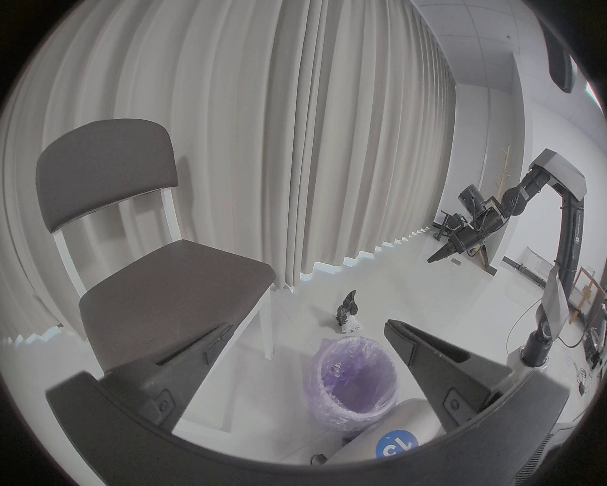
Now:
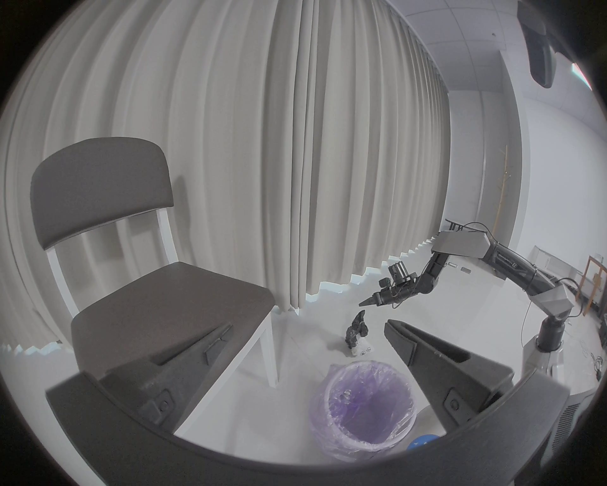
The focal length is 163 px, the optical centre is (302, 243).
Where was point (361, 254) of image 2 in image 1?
[355, 238]
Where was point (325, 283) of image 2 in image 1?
[318, 264]
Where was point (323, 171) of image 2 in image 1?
[323, 156]
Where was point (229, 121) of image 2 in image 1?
[233, 102]
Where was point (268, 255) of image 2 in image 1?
[266, 234]
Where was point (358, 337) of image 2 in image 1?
[348, 315]
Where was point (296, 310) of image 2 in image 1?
[290, 288]
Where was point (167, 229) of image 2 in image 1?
[171, 208]
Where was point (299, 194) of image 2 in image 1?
[299, 177]
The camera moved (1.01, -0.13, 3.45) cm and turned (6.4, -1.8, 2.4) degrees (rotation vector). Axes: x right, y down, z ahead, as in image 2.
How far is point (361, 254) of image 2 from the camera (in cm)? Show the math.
Match in image 1: (355, 238)
Lens distortion: small
Without the rotation = (355, 238) rotated by (-6.4, 1.8, -2.4) degrees = (361, 254)
Parallax in x = 361 - 361 = 0 px, too small to triangulate
Depth by eye ≈ 113.7 cm
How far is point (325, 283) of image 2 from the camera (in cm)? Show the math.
Match in image 1: (318, 264)
Lens distortion: small
Without the rotation = (318, 264) rotated by (-6.4, 1.8, -2.4) degrees = (325, 282)
Parallax in y = 282 - 283 = -1 px, too small to triangulate
Depth by eye ≈ 114.2 cm
